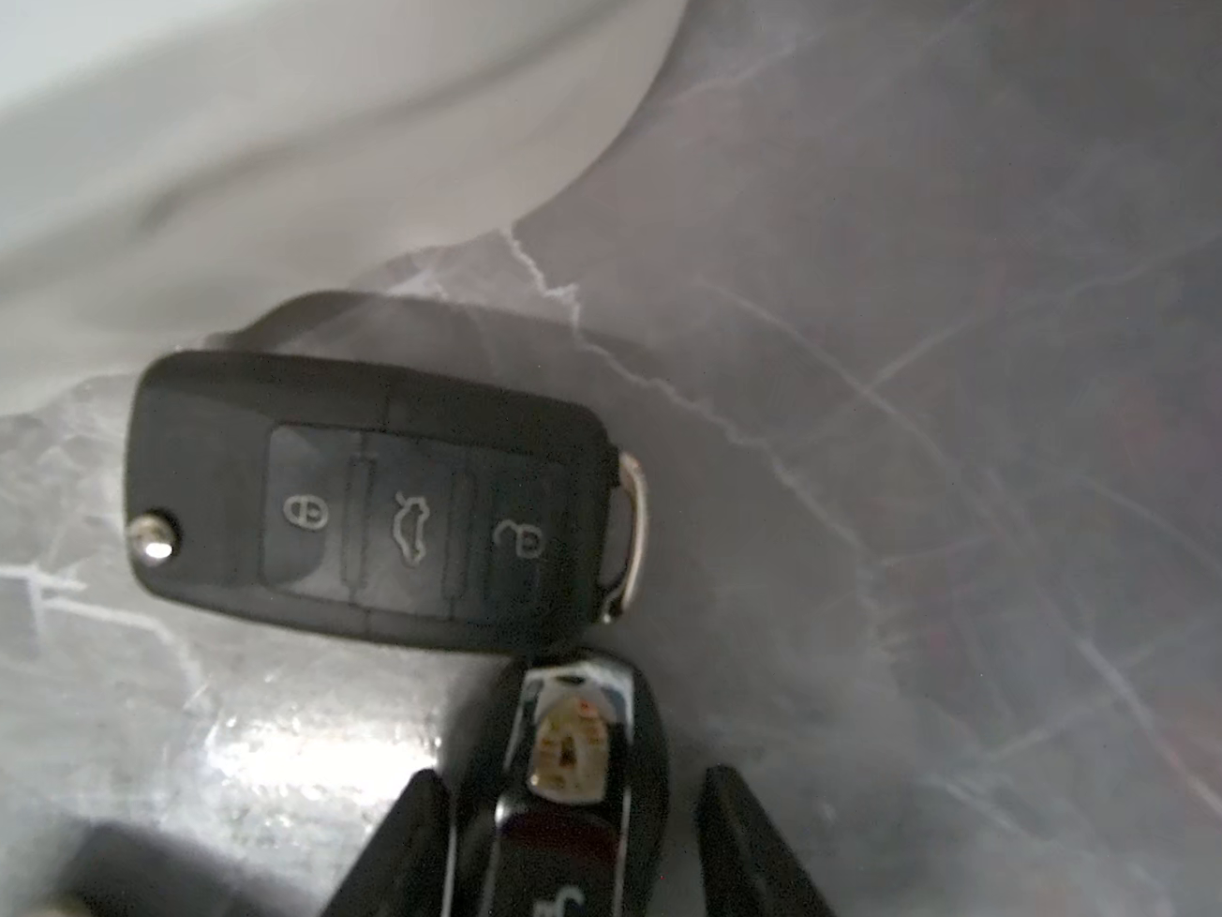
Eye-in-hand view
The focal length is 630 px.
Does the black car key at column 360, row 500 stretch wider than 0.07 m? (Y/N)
N.
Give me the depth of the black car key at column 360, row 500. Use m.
It's about 0.079 m away.
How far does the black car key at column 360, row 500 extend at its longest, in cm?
Around 7.0 cm long.
